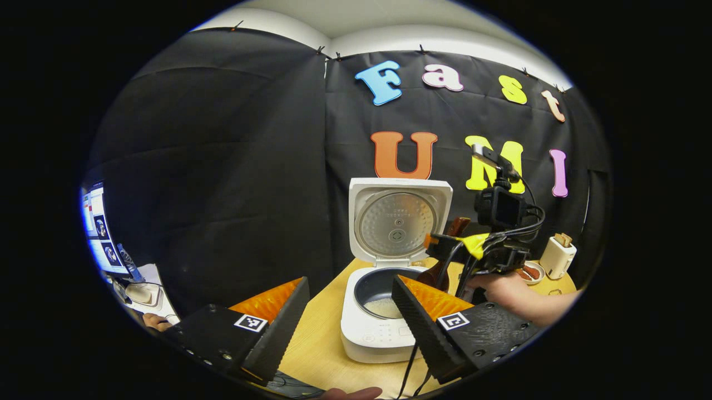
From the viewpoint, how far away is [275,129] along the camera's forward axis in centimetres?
66.2

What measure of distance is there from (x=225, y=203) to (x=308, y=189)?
399 mm

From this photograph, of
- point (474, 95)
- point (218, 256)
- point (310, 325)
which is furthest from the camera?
point (474, 95)

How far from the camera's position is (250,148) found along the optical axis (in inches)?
23.49

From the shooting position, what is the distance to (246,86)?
0.502 m

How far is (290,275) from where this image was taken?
0.775m

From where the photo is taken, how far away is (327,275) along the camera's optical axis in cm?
92.8

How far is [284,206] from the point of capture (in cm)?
73.9

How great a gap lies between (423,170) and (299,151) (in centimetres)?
58.5

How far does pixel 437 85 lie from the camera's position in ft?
2.209

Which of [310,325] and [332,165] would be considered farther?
[332,165]

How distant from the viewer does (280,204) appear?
0.726 meters

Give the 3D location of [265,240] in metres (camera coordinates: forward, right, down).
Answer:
(0.684, -0.388, 0.190)

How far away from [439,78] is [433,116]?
30.8cm

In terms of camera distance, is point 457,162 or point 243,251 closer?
point 243,251

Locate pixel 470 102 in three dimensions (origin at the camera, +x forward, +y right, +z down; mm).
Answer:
(632, 601, -590)

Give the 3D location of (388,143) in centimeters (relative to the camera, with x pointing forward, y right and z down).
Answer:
(80.9, 16.2, -32.7)

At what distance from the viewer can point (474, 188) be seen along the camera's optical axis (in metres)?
0.689

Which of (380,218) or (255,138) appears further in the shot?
(255,138)

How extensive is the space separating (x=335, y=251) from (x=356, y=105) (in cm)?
92.4

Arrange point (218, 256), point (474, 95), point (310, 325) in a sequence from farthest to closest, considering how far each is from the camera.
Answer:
point (474, 95) > point (218, 256) > point (310, 325)

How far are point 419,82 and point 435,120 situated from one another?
285 mm

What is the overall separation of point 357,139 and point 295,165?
1.131ft
